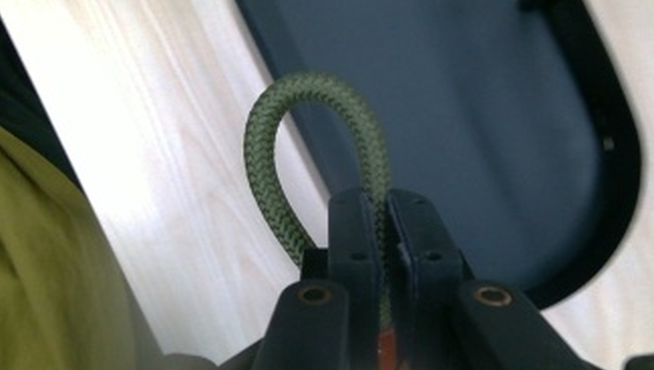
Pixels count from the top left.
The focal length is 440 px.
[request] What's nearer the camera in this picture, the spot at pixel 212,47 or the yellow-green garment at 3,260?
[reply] The spot at pixel 212,47
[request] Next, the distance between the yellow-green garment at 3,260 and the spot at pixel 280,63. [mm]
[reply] 241 mm
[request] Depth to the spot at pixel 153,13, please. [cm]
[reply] 25.7 cm
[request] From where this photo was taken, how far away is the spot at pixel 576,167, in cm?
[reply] 24.1 cm
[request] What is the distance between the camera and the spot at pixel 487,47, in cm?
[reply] 24.2 cm
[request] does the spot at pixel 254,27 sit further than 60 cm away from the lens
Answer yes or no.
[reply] No
